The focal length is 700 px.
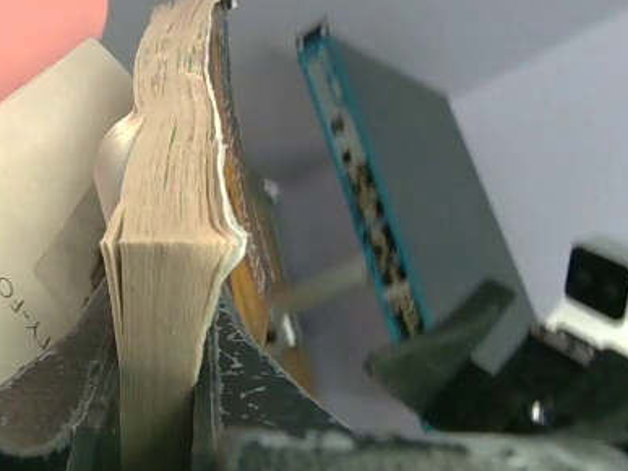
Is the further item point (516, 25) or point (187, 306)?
point (516, 25)

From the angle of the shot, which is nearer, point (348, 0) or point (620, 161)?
point (348, 0)

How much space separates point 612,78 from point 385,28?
30.2 centimetres

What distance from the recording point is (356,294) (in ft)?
3.449

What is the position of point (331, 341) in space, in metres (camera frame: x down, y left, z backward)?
(0.157, -0.022, -1.064)

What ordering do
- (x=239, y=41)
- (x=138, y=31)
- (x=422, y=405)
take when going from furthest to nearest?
(x=239, y=41) > (x=138, y=31) > (x=422, y=405)

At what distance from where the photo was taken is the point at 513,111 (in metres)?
1.003

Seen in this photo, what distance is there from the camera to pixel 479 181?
0.937 meters

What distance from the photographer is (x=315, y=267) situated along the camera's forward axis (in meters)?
1.106

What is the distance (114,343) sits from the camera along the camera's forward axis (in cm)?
9.8

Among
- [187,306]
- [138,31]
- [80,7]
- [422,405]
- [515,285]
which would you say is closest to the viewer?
[187,306]

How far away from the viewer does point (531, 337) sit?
18.25 inches

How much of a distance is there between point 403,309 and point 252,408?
0.599m

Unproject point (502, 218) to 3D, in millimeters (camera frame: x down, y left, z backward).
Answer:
(-24, -244, -981)

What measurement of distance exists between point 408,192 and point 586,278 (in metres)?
0.291

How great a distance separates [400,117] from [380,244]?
184mm

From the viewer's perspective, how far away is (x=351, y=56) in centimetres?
77.2

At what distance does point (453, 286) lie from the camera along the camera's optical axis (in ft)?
2.397

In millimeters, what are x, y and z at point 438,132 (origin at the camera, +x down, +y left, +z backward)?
(-127, -149, -891)

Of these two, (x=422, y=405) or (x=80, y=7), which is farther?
(x=422, y=405)

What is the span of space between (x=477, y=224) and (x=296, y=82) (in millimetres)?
293

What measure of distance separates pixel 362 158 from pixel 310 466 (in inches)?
26.87

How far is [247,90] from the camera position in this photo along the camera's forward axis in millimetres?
916
